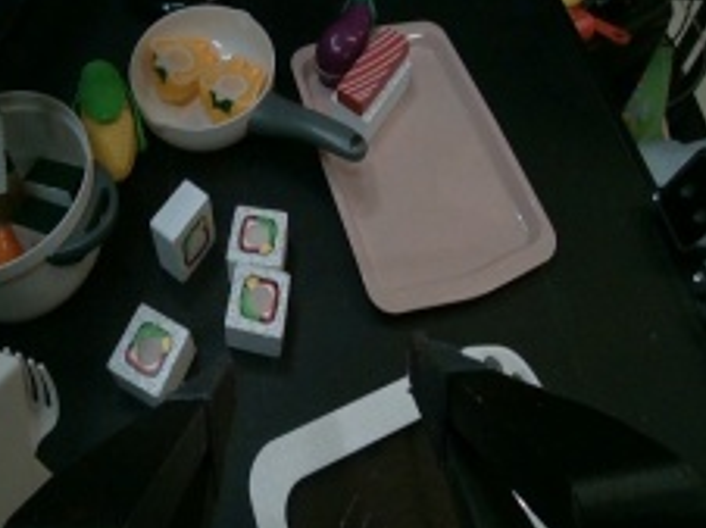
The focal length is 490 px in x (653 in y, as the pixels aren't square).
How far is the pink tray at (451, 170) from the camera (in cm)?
43.6
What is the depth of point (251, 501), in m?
0.305
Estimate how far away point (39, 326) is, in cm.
35.2
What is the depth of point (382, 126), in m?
0.436
